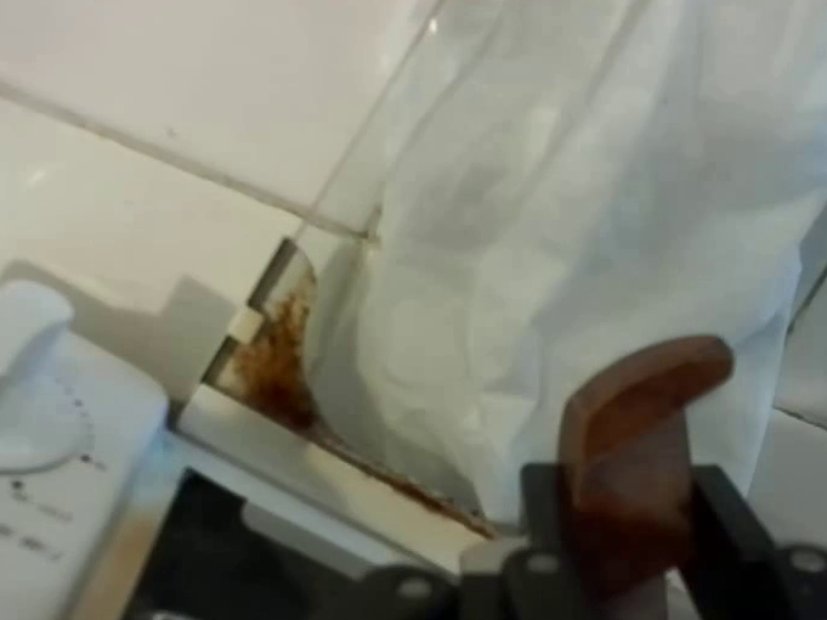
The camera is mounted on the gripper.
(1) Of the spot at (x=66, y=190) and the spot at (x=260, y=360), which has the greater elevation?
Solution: the spot at (x=260, y=360)
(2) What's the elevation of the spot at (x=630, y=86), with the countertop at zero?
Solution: 2.4 centimetres
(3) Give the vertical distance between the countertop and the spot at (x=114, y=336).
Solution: 0.0 centimetres
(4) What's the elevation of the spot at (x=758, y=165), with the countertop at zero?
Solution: 2.0 centimetres
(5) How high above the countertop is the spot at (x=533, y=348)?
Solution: 1.8 centimetres
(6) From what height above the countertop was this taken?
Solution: 21.9 centimetres
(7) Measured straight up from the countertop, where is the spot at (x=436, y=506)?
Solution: 2.4 centimetres
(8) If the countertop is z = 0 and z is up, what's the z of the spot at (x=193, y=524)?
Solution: 3.0 centimetres
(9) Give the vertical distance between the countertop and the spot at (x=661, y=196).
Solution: 1.9 centimetres
